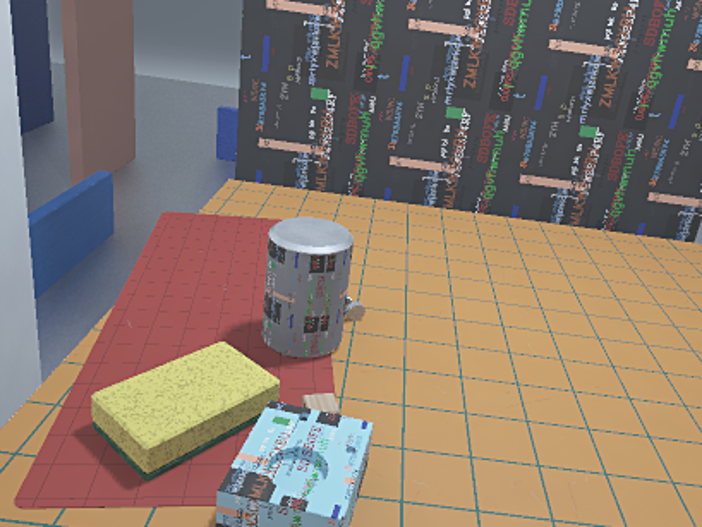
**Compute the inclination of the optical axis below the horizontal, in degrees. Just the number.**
25

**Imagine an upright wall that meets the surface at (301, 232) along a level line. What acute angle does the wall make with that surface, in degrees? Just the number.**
90

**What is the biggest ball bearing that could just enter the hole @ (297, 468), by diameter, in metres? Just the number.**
0.038

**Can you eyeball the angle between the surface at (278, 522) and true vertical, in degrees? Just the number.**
0

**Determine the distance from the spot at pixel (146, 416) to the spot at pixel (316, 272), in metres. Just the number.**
0.170

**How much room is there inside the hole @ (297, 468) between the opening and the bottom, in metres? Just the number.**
0.008

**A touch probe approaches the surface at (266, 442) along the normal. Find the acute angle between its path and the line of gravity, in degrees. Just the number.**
0

